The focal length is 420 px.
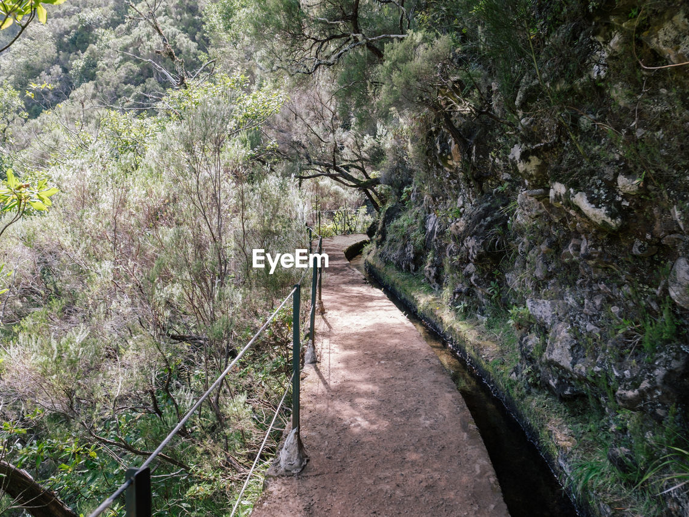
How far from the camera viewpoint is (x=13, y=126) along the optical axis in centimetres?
1849

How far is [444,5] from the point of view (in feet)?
19.8

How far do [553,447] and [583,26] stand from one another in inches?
150

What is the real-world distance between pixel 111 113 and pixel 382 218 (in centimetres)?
802

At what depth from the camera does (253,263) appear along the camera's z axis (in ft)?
20.4

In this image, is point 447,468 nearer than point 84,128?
Yes

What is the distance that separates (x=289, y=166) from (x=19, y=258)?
7987mm

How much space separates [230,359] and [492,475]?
3627 mm

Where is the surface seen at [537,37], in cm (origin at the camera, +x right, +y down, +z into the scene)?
(200, -229, 437)

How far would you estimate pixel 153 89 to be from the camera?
26.9 metres

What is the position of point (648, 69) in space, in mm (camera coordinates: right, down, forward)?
(2261, -1404, 3115)

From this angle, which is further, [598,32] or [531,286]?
[531,286]

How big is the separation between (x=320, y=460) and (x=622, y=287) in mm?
2844

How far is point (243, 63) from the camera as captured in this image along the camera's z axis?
15696mm

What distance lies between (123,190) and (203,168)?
162cm

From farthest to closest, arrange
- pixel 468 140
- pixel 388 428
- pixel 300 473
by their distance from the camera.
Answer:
pixel 468 140
pixel 388 428
pixel 300 473

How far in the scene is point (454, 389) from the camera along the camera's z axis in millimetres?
4702

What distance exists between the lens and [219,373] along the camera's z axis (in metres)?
4.99

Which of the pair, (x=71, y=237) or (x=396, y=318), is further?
(x=396, y=318)

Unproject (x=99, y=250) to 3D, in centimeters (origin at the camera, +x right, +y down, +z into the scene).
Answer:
(-342, -12, 595)

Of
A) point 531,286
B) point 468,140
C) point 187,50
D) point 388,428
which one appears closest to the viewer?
point 388,428

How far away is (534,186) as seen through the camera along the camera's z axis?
4464mm

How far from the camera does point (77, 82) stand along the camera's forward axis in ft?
102
